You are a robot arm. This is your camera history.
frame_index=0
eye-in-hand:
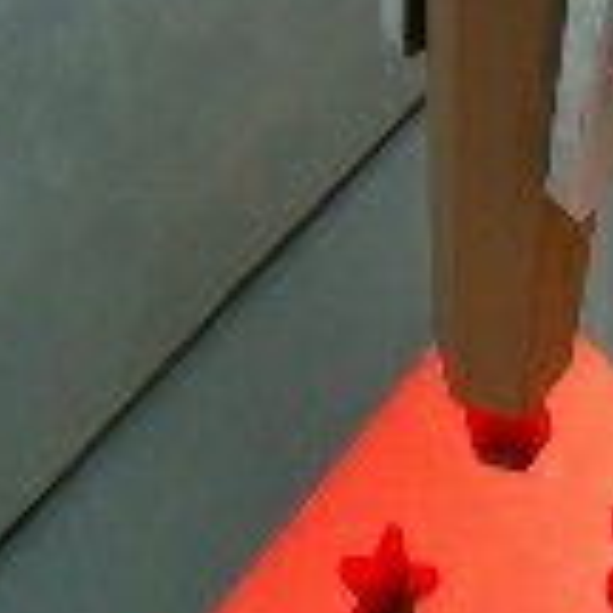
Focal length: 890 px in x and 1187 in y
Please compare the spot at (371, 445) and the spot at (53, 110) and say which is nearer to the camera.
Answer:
the spot at (371, 445)
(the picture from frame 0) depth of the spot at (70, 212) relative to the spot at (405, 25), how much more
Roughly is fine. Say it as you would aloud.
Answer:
twenty-eight centimetres
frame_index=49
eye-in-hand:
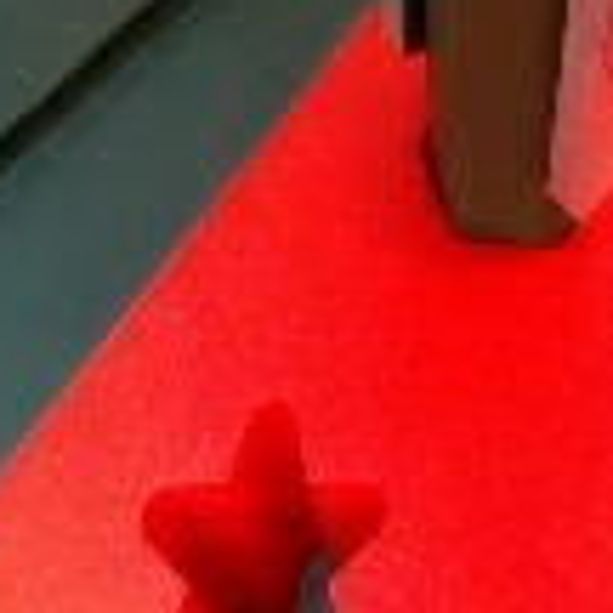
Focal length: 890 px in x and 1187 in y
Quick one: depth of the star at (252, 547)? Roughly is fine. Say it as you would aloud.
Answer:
sixteen centimetres
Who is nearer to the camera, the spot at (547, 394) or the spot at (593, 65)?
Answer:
the spot at (593, 65)
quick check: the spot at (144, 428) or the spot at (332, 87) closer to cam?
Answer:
the spot at (144, 428)
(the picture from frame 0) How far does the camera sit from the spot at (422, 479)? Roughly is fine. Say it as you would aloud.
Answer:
thirty-five centimetres
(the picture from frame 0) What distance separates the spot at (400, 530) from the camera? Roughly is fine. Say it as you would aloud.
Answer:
thirty-five centimetres
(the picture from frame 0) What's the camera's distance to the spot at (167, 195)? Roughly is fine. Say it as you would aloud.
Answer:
forty-four centimetres
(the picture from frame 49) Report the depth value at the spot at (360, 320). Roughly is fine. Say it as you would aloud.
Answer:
fifteen centimetres
